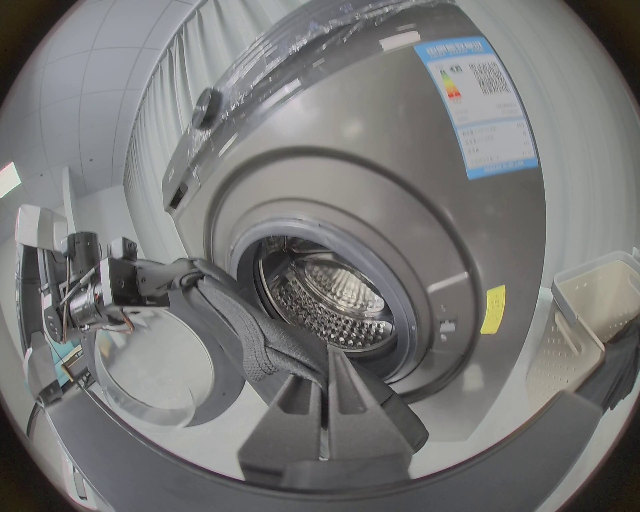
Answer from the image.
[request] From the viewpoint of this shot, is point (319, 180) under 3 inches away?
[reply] no
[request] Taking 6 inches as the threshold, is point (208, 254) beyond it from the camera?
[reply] yes
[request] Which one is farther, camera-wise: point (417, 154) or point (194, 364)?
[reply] point (194, 364)
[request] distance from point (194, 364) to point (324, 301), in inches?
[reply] 17.8
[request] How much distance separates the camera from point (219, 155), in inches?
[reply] 7.5
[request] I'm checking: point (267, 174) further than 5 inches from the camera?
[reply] yes
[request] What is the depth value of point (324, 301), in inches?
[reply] 24.6
